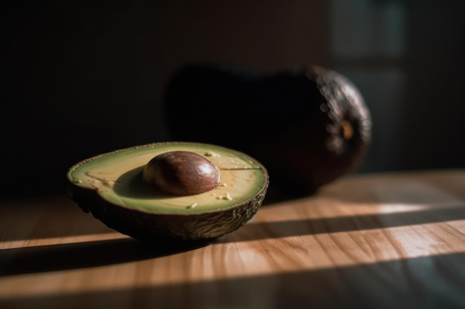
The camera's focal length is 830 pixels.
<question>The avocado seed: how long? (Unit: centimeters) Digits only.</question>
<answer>3.5</answer>
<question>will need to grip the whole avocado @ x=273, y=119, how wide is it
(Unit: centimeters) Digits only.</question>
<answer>7.4</answer>
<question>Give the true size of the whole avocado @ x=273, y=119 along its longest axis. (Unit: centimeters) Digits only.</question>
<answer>12.6</answer>
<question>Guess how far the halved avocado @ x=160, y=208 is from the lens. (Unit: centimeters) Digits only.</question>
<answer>36.6</answer>
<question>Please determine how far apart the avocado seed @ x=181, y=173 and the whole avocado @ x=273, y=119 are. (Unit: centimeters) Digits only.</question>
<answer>12.5</answer>
